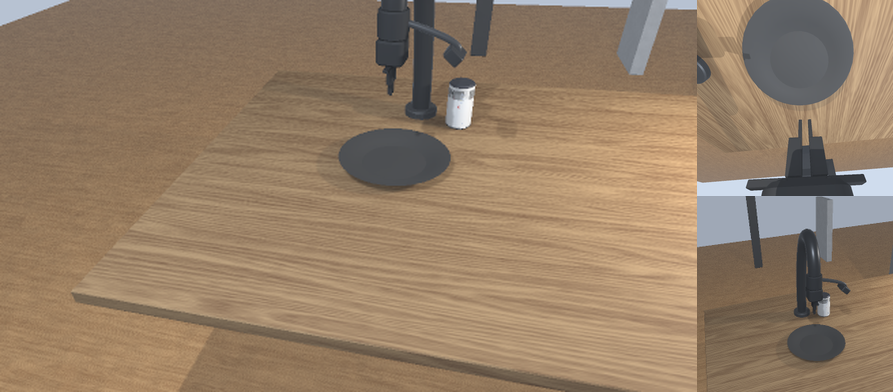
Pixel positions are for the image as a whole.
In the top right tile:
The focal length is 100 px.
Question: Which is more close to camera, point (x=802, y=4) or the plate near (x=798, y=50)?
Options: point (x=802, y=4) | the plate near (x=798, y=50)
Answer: point (x=802, y=4)

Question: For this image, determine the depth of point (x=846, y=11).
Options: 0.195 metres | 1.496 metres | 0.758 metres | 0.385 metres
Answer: 0.195 metres

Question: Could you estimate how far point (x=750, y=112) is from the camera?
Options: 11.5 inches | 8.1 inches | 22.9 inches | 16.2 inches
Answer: 16.2 inches

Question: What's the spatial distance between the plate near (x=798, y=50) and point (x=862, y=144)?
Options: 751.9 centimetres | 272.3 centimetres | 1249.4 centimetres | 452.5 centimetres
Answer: 272.3 centimetres

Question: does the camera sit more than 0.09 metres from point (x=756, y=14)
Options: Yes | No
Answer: Yes

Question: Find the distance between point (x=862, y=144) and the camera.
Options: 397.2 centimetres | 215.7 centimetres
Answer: 215.7 centimetres

